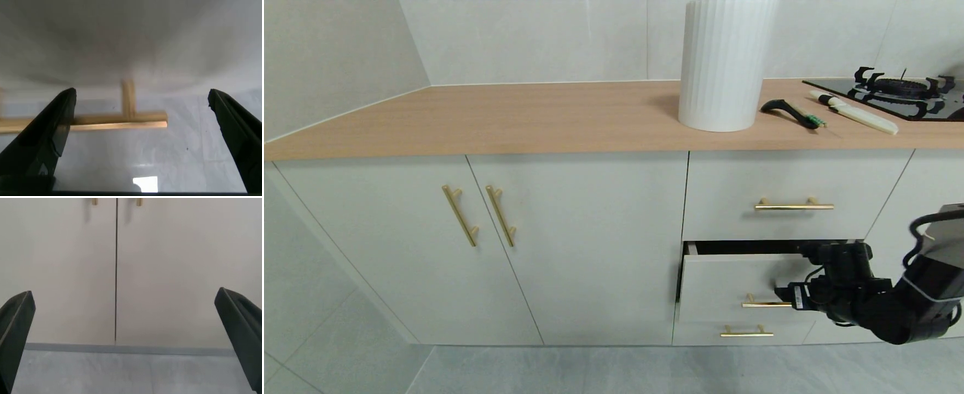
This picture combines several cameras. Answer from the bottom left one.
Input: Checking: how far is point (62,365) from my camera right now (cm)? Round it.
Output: ~83 centimetres.
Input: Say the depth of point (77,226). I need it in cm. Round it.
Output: ~51 centimetres.
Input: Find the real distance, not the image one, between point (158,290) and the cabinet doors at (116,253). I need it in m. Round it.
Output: ~0.15 metres.
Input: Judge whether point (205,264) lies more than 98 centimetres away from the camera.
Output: No.
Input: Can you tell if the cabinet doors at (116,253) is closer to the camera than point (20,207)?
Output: No.
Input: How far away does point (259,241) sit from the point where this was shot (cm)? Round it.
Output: ~55 centimetres.
